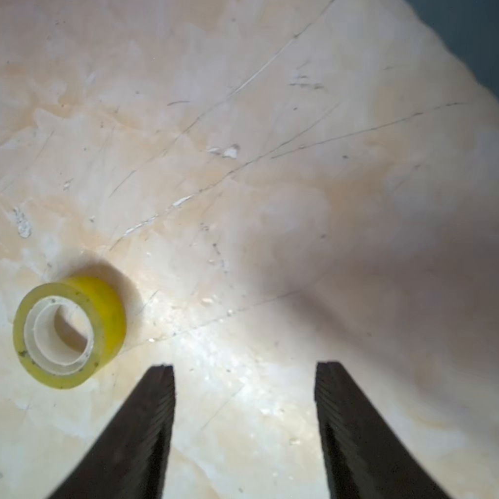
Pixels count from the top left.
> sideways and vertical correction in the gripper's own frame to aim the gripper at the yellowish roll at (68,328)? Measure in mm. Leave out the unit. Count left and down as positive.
(87, 40)
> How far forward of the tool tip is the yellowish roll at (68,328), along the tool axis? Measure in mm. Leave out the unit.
61
